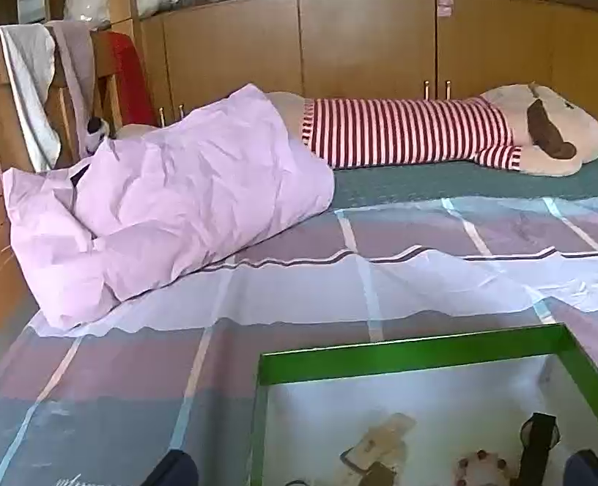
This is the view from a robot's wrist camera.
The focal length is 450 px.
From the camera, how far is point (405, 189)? About 0.92 m
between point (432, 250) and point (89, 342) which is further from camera Point (432, 250)
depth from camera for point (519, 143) About 0.99 m
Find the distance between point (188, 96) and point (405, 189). About 0.71 m
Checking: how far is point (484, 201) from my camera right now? About 0.78 m
